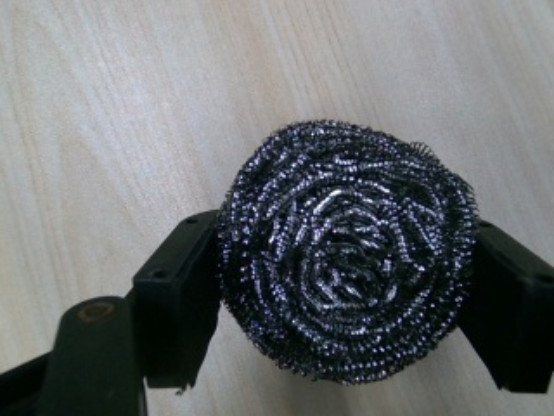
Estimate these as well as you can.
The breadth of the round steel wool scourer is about 5 cm.
